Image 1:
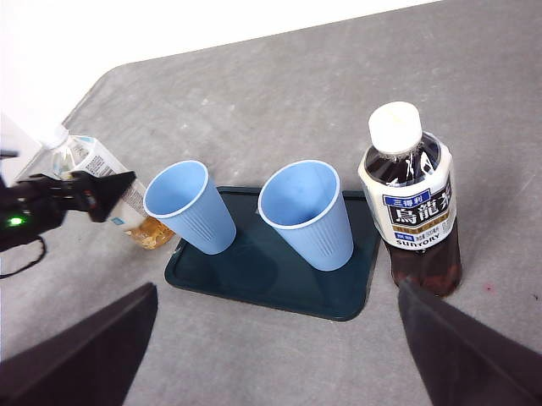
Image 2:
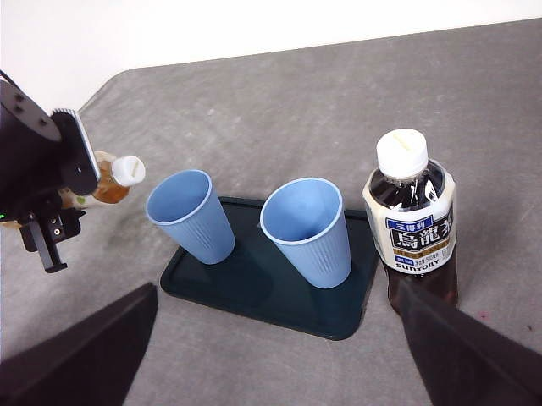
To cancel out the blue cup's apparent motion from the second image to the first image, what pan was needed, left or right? Right
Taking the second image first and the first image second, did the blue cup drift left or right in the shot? Right
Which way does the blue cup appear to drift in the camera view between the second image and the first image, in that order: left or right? Right
